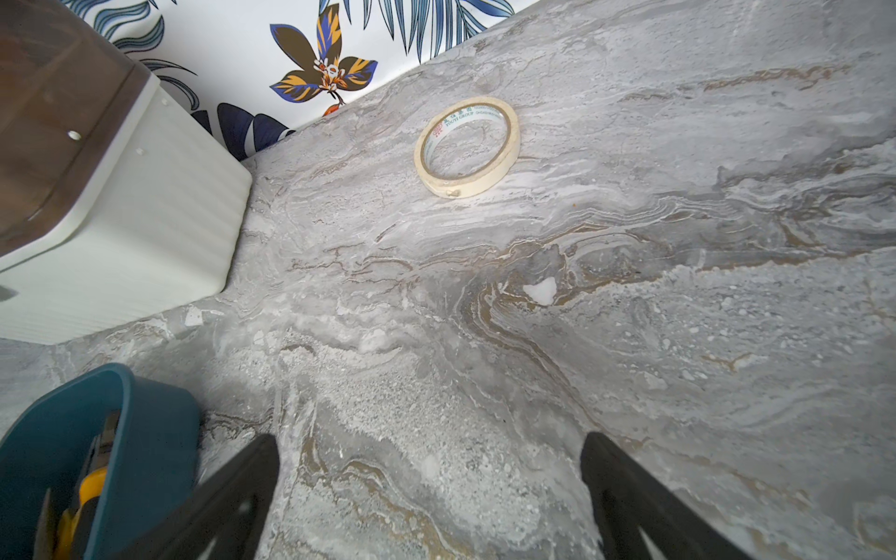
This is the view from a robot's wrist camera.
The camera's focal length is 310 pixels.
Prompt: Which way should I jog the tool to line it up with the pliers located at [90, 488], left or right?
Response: Left

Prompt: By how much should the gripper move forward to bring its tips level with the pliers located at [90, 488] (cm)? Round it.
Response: 8 cm

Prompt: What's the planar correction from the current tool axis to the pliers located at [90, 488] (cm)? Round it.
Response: 26 cm left and 16 cm down

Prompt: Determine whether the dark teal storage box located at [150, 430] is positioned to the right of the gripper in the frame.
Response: No

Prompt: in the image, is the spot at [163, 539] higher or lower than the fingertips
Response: Lower

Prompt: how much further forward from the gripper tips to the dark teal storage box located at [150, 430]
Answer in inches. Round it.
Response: 4 in

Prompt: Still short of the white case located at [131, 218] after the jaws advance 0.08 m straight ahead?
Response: Yes

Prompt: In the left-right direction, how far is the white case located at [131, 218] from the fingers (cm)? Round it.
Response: 26 cm left

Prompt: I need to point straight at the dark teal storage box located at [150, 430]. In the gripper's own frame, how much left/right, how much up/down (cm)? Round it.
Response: 21 cm left and 11 cm down

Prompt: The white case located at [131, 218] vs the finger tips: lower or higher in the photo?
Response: Higher

